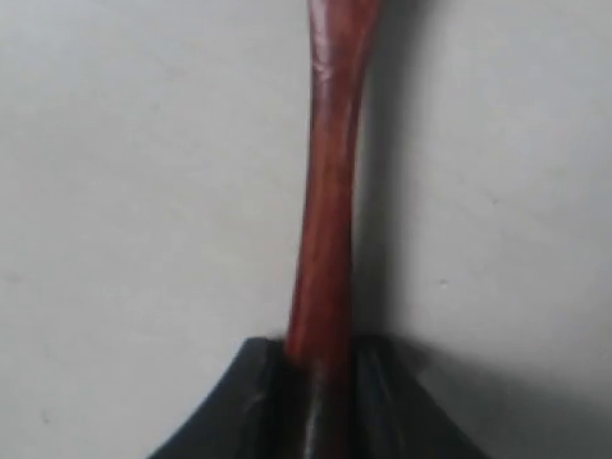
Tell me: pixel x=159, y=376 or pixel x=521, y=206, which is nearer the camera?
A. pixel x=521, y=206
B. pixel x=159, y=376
A.

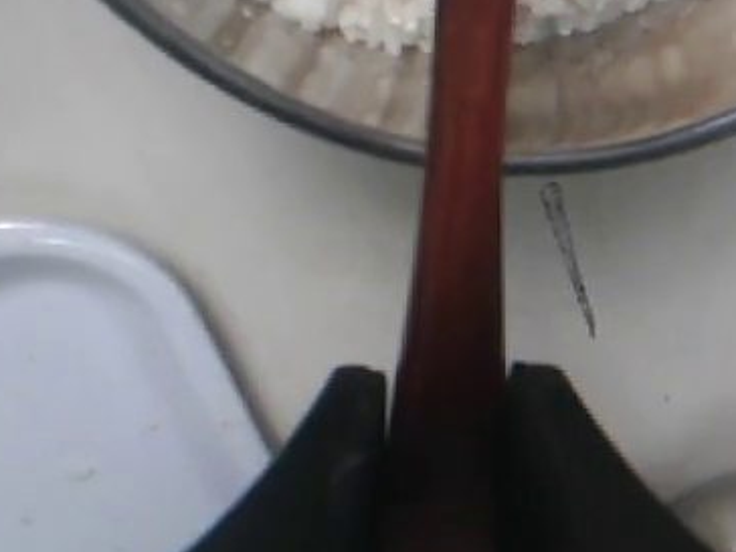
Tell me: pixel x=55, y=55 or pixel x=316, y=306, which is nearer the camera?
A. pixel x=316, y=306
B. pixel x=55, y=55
B.

